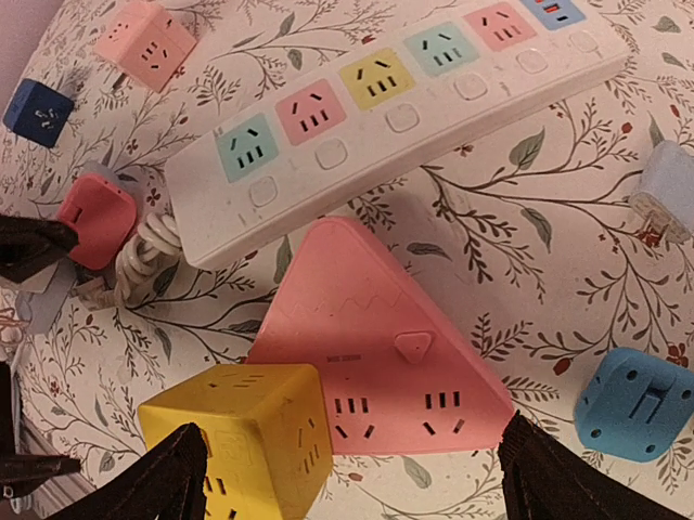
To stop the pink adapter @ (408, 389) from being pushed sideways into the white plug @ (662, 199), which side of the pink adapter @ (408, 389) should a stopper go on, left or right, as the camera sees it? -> right
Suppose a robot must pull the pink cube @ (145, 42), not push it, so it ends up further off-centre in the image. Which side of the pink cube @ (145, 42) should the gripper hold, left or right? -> left
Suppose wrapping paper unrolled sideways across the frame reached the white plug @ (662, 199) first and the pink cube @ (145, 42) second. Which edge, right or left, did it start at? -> right
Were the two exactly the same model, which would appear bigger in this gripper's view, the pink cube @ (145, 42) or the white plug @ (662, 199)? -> the white plug
